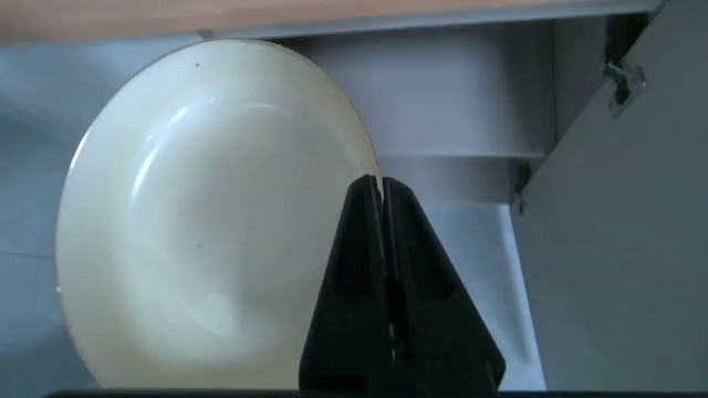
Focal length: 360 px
Input: Given point column 499, row 317 and point column 424, row 84, return the one closer to the camera.
Output: Point column 424, row 84, by the look of it.
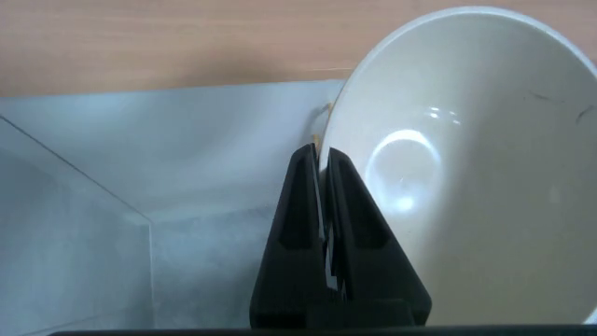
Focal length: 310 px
Input: Given point column 576, row 251 and point column 501, row 179, return the one closer to the camera.
Output: Point column 576, row 251, by the look of it.
